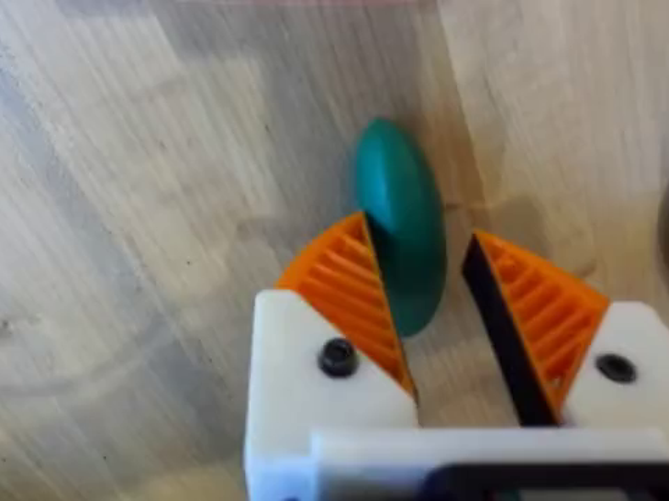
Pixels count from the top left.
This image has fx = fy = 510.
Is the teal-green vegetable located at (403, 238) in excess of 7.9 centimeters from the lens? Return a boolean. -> true
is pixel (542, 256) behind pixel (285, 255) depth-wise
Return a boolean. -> true
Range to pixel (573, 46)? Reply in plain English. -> I'd estimate 21.8 centimeters.
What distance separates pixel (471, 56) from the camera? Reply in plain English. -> Around 20.7 centimeters.
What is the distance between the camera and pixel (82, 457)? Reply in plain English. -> I'd say 21.4 centimeters.
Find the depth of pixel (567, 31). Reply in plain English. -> That's 21.5 centimeters.
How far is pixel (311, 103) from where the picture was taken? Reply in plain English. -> Depth: 19.6 centimeters.
